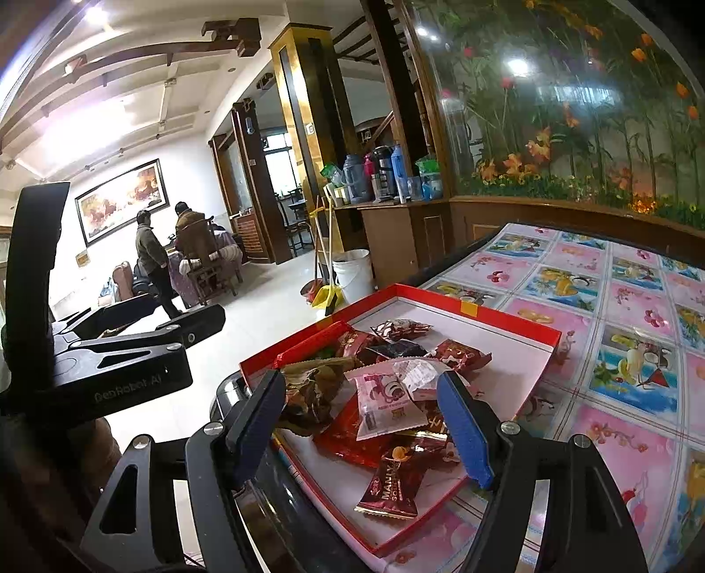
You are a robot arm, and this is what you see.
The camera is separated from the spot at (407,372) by 21.1 centimeters.
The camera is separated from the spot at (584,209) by 87.3 centimeters.
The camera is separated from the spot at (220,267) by 296.4 centimeters.
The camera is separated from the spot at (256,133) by 305.5 centimeters.
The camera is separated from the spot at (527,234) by 56.1 centimeters.
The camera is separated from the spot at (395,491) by 14.3 centimeters.
